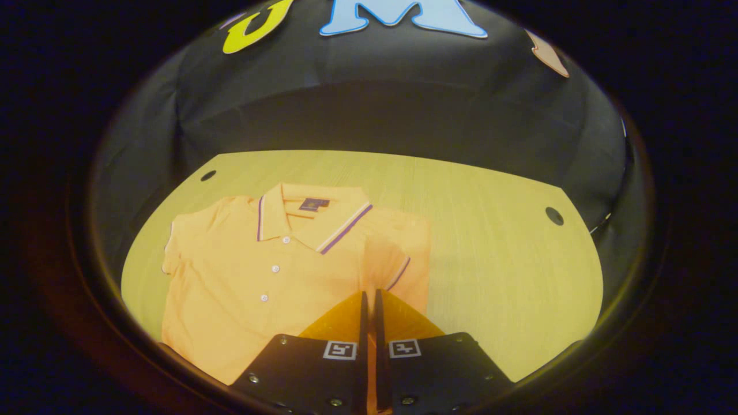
farther object (the spot at pixel [407, 314] | the shirt at [241, 288]): shirt at [241, 288]
depth of the spot at pixel [435, 320] (mm): 137
range to the spot at pixel [501, 218] (mm): 227
the spot at pixel [467, 173] depth (mm): 323
the spot at pixel [361, 94] z distance from camera (mm): 301
the spot at pixel [481, 240] distance from lens (mm): 202
the spot at pixel [266, 164] depth (from camera) (mm): 365
